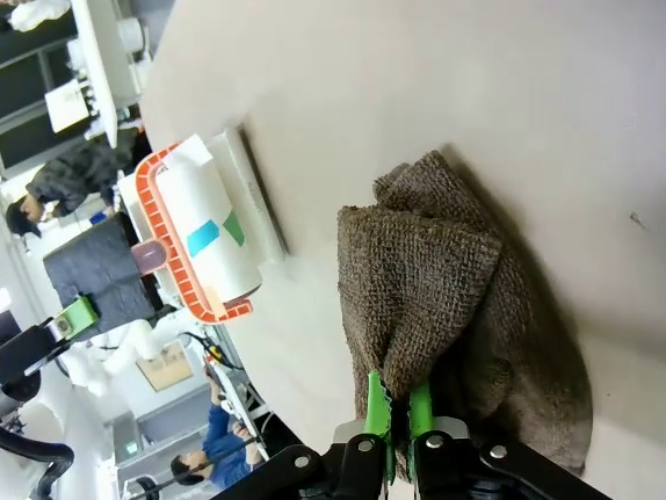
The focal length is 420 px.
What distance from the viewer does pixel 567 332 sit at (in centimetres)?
12.3

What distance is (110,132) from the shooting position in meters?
1.425

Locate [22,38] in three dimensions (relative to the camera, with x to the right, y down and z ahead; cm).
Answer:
(-371.4, -265.3, 368.2)

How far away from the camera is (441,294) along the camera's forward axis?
4.49 inches

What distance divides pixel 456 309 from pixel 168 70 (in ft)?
1.380

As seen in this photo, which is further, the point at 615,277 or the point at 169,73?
the point at 169,73

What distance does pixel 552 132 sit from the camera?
10.5cm

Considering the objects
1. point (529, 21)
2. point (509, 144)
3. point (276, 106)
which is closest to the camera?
point (529, 21)

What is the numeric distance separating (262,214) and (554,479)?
0.261 metres

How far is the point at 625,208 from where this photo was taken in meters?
0.093

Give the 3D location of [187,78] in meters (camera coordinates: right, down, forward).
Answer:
(-0.137, -0.165, 0.365)

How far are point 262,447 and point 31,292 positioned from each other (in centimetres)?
365.6

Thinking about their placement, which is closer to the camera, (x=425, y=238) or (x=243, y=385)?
(x=425, y=238)

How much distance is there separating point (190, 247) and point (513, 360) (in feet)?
0.703

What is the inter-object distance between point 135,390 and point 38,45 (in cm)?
450.4

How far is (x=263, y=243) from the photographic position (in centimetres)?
30.4

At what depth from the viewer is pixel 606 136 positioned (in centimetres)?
9.1

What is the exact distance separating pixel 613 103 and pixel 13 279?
5.149 metres

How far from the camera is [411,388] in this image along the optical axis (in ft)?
0.387

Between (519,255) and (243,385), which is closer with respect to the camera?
(519,255)

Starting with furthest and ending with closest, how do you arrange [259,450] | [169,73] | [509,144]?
1. [259,450]
2. [169,73]
3. [509,144]

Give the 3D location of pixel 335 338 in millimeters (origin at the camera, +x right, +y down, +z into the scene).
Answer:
(2, 65, 307)

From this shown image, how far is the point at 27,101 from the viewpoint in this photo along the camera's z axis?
3.972 meters
